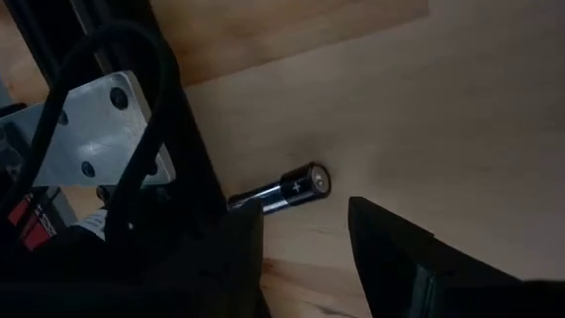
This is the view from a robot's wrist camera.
[request] In this photo, does the dark battery @ (282,190) lie less than 0.19 m from the point the shot was taken from?
[reply] yes
[request] Estimate depth: pixel (172,14). Measure in meters.
[reply] 0.126 m
[request] Measure the straight-line distance from pixel (550,155) to the dark battery @ (282,190). Measure in meters.
[reply] 0.082 m
[request] Measured from the camera, is pixel (334,276) farther than pixel (203,34)?
[reply] yes
[request] what is distance of pixel (330,247) to the camera
Measure in meters.
[reply] 0.139 m
[request] depth check: pixel (550,155) vs pixel (98,114), which is farther
[reply] pixel (98,114)
